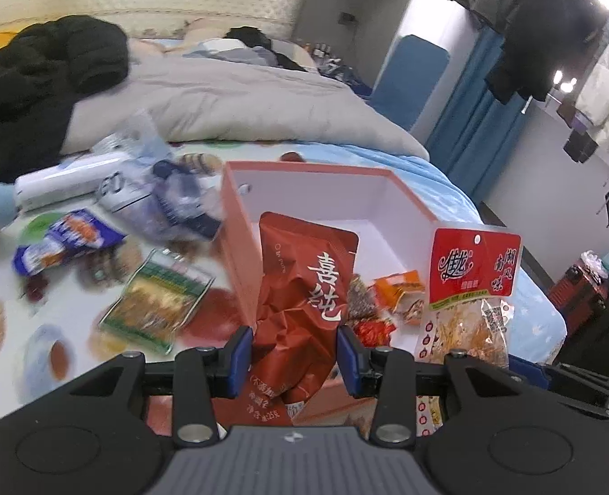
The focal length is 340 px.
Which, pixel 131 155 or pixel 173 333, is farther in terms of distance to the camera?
pixel 131 155

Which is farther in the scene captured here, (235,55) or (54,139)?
(235,55)

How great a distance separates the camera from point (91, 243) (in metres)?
0.40

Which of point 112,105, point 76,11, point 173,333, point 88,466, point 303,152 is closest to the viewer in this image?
point 88,466

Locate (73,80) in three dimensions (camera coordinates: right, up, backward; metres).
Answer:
(-0.489, 0.363, -0.523)

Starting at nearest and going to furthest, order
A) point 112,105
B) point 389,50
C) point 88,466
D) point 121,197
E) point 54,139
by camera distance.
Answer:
point 88,466 → point 121,197 → point 54,139 → point 112,105 → point 389,50

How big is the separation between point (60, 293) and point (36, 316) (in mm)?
47

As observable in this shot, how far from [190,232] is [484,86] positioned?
231.6 centimetres

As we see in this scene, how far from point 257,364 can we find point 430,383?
7.6 cm

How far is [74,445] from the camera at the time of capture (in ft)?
0.15

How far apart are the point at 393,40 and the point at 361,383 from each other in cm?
202.2

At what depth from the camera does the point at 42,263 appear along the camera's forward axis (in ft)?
1.07

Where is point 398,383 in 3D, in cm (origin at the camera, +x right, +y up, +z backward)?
(2.5, -3.5, -8.1)

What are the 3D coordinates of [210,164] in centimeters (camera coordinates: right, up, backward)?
(-19.0, 17.0, -64.9)

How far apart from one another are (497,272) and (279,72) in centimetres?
110.0

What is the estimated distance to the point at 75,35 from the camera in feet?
1.75

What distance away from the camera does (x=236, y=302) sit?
427mm

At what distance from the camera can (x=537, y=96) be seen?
1132 millimetres

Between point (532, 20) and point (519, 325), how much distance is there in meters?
1.16

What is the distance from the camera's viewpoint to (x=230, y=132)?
2.352ft

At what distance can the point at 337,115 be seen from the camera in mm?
869

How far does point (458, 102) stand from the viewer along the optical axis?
82.85 inches

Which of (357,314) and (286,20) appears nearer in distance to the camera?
(357,314)
